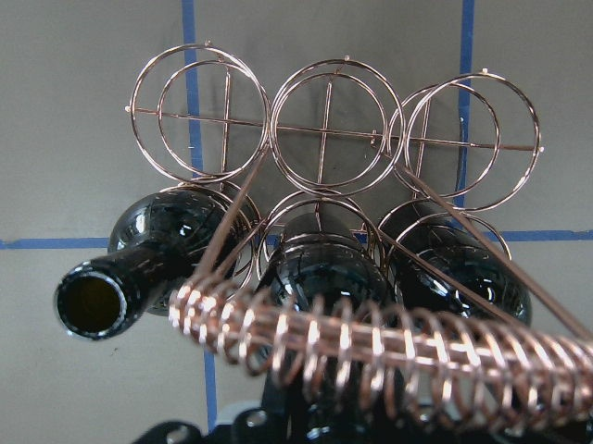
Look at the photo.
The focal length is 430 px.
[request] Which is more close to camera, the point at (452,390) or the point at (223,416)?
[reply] point at (452,390)
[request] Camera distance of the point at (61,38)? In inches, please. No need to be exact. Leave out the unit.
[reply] 14
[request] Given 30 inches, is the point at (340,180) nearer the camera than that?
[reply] Yes
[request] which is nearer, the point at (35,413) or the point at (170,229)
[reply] point at (170,229)
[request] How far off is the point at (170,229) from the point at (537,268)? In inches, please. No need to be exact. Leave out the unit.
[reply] 14
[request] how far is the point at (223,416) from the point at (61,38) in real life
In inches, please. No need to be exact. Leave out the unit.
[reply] 15
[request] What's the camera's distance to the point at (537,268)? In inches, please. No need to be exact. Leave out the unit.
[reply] 16
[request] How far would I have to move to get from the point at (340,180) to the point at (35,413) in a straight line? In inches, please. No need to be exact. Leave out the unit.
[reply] 16
